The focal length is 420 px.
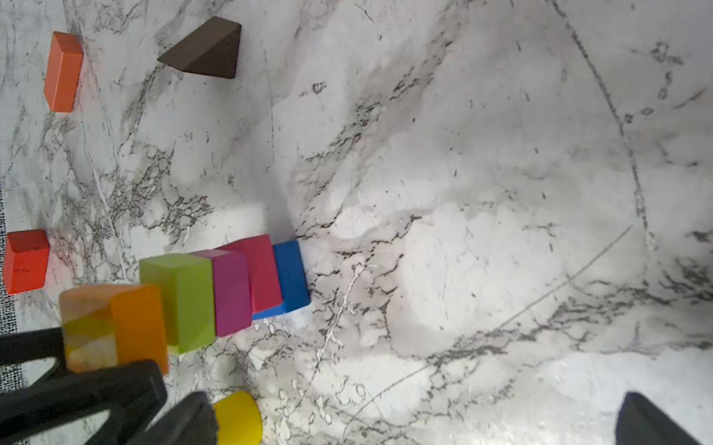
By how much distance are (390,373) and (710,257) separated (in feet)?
0.399

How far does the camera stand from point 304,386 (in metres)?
0.218

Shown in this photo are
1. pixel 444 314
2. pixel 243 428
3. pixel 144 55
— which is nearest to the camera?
pixel 444 314

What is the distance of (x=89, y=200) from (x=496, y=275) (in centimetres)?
39.2

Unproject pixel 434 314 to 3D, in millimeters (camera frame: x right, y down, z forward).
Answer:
(30, 32, 157)

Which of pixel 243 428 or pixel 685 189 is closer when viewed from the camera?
pixel 685 189

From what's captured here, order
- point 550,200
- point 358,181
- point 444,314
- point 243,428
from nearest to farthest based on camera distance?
point 550,200 → point 444,314 → point 358,181 → point 243,428

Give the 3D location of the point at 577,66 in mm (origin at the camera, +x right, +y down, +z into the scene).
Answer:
(65, -43, 110)

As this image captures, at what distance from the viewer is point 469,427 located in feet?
0.500

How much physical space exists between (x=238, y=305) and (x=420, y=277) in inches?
2.98

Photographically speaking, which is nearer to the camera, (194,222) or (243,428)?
(243,428)

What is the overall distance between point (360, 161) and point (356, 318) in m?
0.065

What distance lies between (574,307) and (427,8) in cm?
10.8

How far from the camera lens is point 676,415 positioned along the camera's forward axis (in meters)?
0.105

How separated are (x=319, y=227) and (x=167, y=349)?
0.074 metres

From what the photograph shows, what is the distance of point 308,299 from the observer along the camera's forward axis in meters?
0.206

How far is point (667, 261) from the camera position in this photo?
0.101 meters

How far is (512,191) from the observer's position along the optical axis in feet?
0.423

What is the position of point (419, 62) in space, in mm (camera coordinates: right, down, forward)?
(24, -56, 148)

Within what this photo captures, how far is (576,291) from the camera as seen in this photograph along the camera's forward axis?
0.119m

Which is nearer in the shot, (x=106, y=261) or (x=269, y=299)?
(x=269, y=299)

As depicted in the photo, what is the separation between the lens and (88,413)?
138 mm

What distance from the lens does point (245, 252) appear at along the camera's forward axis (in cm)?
18.6
